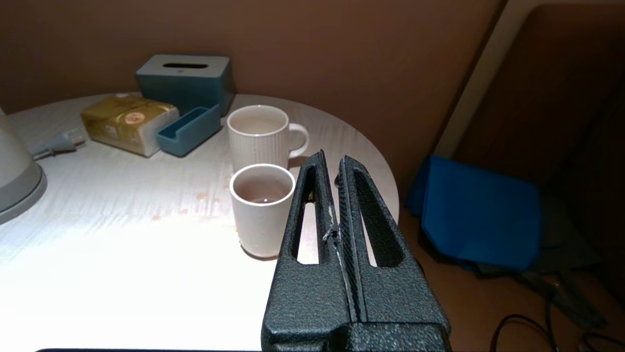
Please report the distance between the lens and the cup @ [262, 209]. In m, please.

0.339 m

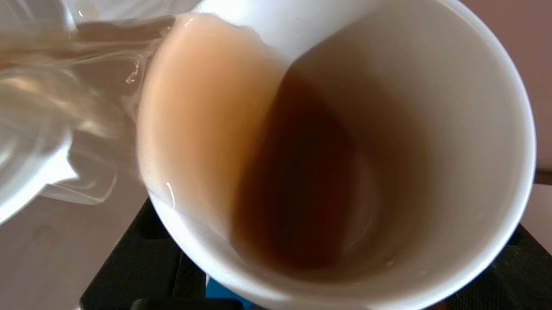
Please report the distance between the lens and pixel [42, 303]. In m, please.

0.173 m

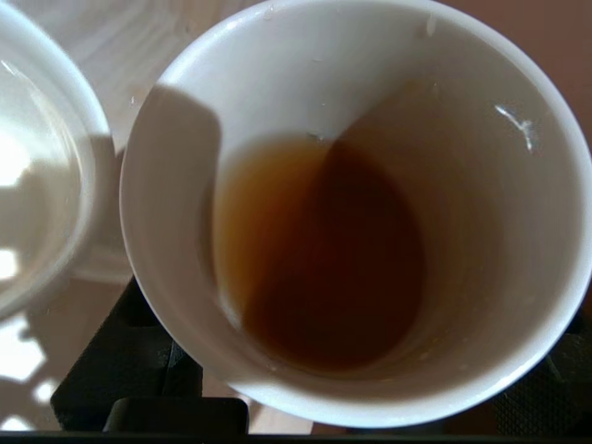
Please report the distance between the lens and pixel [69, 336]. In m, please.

0.183 m

